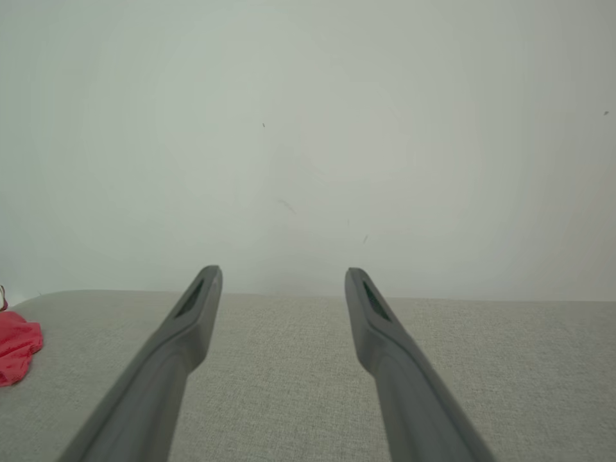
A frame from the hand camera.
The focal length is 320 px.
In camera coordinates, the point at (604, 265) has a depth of 55.7 cm.
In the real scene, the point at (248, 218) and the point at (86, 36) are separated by 50.5 cm, point to point.
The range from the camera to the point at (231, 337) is 33.1 cm.
